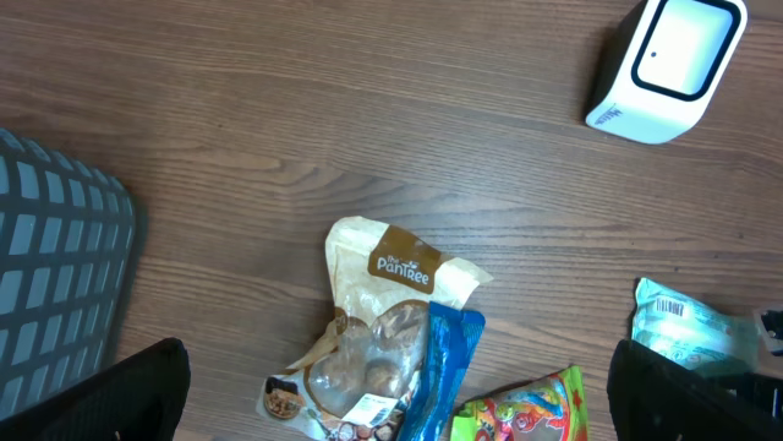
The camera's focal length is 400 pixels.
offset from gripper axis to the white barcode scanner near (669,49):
25.0 cm to the right; 5.6 cm up.
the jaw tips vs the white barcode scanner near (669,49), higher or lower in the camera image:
Lower.
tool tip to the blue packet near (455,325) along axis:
22.6 cm.
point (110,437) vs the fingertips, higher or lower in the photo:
Lower.
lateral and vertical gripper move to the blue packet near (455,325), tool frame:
6.0 cm to the right; 18.2 cm down.
